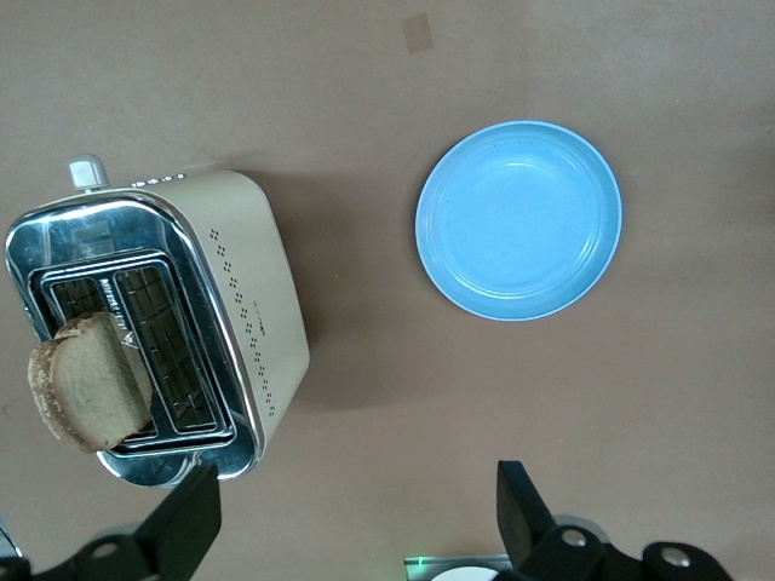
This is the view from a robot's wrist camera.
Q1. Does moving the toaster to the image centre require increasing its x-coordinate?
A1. Yes

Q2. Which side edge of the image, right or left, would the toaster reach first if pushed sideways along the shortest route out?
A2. Left

